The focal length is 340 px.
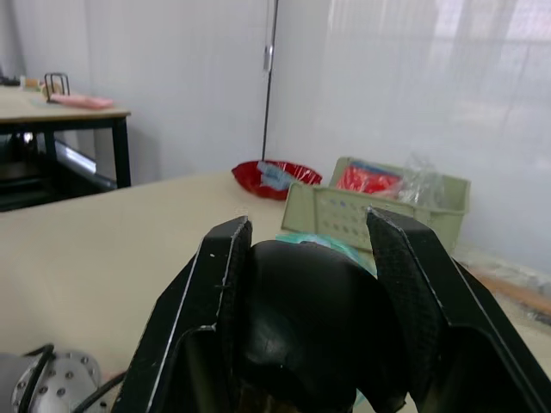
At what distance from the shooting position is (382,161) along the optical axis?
2.767 ft

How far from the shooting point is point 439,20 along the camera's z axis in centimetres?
71.3

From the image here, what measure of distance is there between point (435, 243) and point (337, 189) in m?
0.511

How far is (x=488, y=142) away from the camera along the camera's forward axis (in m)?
0.686

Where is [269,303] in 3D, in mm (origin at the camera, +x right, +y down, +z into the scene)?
(-1, 20, 71)

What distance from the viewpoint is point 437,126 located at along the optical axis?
2.447 feet

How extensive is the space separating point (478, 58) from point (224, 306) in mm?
814

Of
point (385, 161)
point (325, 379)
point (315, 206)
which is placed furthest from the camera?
point (385, 161)

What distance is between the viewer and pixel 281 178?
2.765 feet

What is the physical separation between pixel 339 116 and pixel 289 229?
1.361 feet

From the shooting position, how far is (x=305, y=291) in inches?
2.87

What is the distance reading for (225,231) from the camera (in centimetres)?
8.1

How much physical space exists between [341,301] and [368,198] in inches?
19.70

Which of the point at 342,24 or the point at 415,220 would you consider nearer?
the point at 415,220

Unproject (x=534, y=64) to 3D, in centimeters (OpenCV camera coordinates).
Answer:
(48.4, -26.9, 62.2)

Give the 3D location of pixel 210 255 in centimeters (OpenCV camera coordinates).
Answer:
(-1.4, 1.0, 7.1)

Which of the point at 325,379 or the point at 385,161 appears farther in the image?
the point at 385,161

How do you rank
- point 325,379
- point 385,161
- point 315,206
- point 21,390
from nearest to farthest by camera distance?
point 325,379
point 21,390
point 315,206
point 385,161

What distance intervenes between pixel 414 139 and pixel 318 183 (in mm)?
248

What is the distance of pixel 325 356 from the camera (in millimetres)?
65

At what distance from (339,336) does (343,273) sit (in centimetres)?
1.7

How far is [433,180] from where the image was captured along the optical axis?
623mm

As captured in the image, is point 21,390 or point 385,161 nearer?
point 21,390
